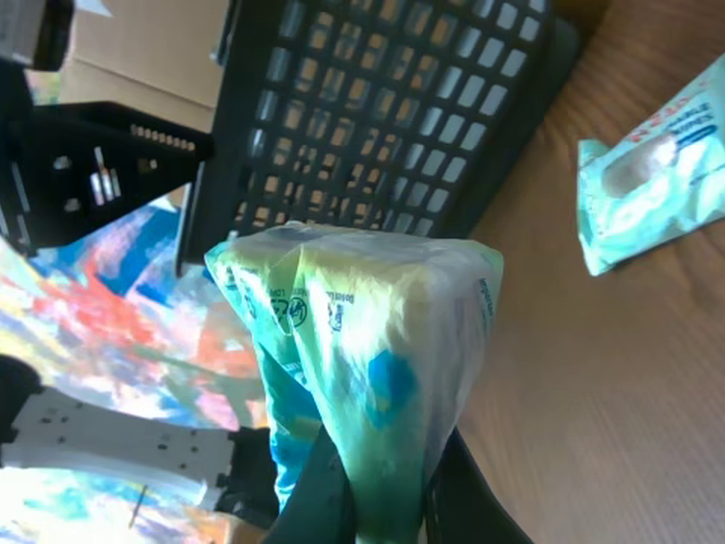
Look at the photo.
Camera-wise, the point at x=680, y=222 or the packet located at x=375, y=348, which is closer?
packet located at x=375, y=348
Camera-wise, the point at x=52, y=35 or the point at x=29, y=315, which is closer?
point at x=52, y=35
Camera-wise, the point at x=323, y=488 or the point at x=59, y=428, which is closer?
point at x=323, y=488
Camera-wise, the point at x=168, y=177 or the point at x=422, y=417, which is closer?
point at x=422, y=417
Estimate, in the real 3D scene, the distance from the packet located at x=375, y=348 to the point at x=680, y=222. (Unit: inches) Number only.
9.2
how far is it the point at x=59, y=428 to the point at x=52, y=35
(Unit: inches) Number only.
14.0
